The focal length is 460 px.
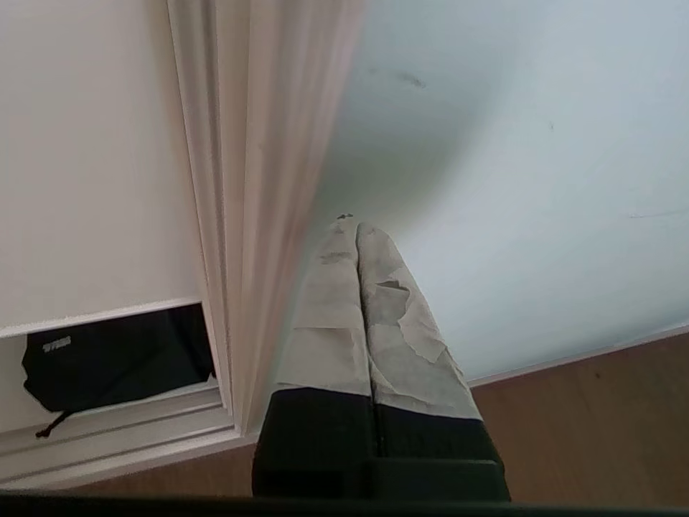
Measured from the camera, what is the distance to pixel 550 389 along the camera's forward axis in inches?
41.28

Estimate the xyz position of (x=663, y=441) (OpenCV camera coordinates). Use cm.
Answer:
(68.6, 39.4, 104.4)

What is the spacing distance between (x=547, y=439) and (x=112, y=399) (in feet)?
2.826

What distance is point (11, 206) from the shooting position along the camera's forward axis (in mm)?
415

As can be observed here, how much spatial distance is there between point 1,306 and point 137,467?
19.76 inches

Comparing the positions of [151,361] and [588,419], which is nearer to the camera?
[151,361]

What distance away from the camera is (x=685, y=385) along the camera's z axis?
1116 millimetres

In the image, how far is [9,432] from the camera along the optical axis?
2.403 ft

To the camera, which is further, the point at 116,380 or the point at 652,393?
the point at 652,393

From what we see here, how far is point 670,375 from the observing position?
112.1 centimetres

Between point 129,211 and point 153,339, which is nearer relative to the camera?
point 129,211

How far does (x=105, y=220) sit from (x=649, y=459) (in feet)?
3.764

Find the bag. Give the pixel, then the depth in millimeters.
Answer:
(113,356), 749 millimeters

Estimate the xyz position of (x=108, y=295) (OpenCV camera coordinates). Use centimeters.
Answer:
(-21.2, 3.3, 40.2)

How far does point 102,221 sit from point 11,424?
54.9 cm

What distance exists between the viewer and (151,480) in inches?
31.84

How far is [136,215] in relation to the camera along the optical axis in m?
0.438

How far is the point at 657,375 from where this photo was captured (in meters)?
1.114
